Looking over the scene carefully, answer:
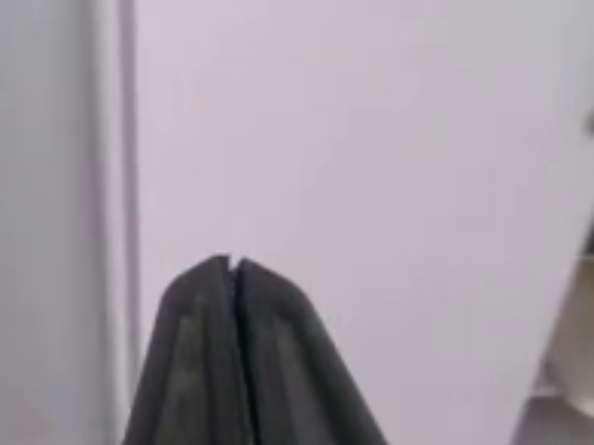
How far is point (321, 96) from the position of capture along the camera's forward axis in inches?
17.91

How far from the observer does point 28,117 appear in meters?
0.72

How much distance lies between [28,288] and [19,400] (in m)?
0.14

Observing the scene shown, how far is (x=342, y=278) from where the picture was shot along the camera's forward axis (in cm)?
52.1

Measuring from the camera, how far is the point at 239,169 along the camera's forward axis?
0.47 metres

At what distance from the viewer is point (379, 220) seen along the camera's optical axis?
0.50 meters

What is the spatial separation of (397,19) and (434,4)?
1.6 centimetres

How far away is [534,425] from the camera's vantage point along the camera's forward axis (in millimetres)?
910

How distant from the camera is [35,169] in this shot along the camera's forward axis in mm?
740

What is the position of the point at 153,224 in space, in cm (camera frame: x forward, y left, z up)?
(47.6, 7.0, -0.1)

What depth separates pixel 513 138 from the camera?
1.611ft

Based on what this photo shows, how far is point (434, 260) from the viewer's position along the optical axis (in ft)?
1.72

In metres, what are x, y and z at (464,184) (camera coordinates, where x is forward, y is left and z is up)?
(0.501, -0.078, 0.017)

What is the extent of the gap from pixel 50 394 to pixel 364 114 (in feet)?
1.74

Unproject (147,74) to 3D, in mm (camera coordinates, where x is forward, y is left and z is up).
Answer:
(429, 65, 62)
